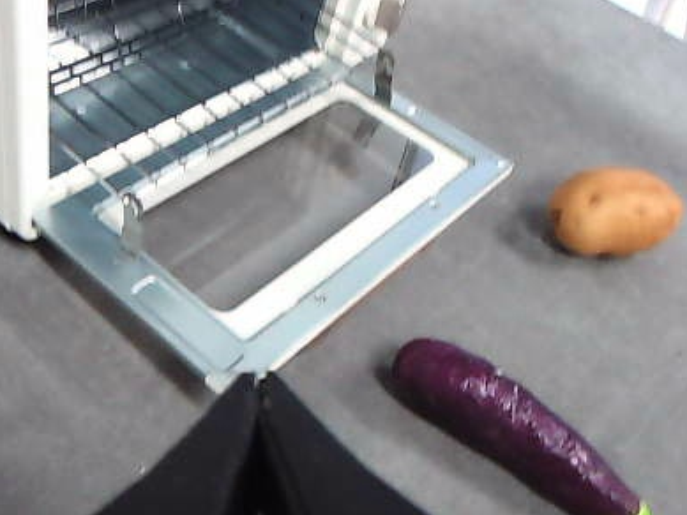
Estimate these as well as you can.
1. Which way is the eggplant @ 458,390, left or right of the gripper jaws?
right
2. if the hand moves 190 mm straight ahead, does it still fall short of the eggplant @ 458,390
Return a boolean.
True
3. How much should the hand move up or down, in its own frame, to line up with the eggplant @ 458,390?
160 mm down
